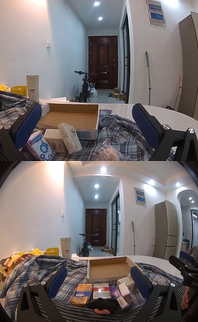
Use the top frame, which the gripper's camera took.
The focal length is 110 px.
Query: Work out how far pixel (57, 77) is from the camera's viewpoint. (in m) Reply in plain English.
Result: That's 1.78 metres.
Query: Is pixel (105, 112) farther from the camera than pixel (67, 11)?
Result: No.
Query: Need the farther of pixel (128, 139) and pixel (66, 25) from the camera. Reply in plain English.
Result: Looks like pixel (66, 25).
